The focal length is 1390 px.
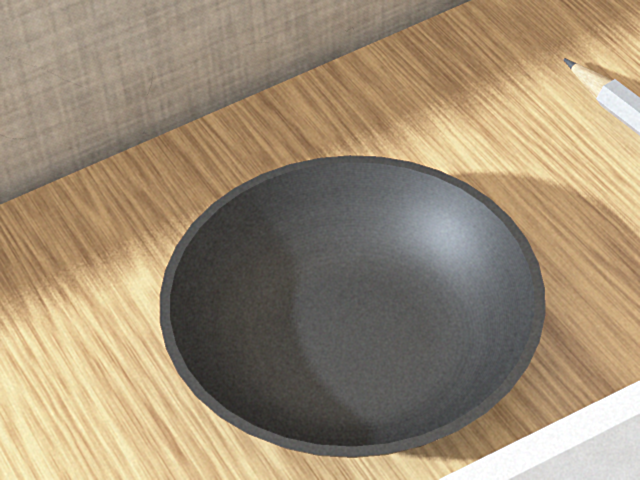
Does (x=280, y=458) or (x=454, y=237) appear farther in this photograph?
(x=454, y=237)

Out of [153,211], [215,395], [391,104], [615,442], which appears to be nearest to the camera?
[615,442]

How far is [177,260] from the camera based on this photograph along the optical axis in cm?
39.8

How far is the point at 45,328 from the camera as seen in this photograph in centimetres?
41.5

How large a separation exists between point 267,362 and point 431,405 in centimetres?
4.9

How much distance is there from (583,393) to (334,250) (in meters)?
0.086

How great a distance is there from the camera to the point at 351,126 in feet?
1.533

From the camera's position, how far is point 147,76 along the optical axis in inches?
17.88

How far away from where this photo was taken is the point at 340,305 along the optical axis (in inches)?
16.20

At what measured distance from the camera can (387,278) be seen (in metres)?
0.418

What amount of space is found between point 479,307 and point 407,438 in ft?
0.181

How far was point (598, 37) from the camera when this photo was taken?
492 millimetres

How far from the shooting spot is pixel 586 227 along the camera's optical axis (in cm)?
43.3

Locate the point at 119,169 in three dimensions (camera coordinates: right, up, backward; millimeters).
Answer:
(-66, 23, -458)

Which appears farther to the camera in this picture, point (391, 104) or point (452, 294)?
point (391, 104)

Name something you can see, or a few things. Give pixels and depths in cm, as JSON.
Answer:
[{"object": "bowl", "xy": [352, 306], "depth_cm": 41.1}]

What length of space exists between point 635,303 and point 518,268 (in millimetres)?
42

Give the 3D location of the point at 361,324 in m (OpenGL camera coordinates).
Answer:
(0.012, -0.025, -0.406)
